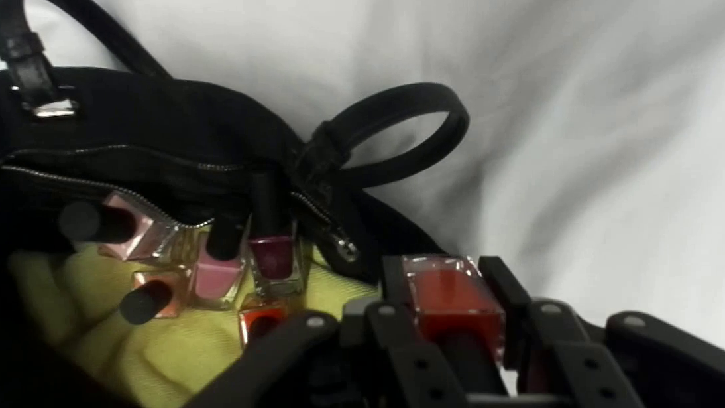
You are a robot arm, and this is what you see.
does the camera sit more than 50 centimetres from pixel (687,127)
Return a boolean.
false
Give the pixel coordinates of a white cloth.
(590,145)
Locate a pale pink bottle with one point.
(132,227)
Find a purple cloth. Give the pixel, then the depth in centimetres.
I can't answer that: there isn't a purple cloth in the photo.
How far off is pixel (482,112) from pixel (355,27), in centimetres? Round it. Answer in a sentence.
distance from pixel (355,27) to pixel (482,112) is roughly 9 centimetres
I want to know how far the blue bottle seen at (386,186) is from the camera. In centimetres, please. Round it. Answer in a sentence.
This photo doesn't show any blue bottle.
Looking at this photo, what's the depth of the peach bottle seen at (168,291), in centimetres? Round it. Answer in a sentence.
The photo places the peach bottle seen at (168,291) at a depth of 28 centimetres.
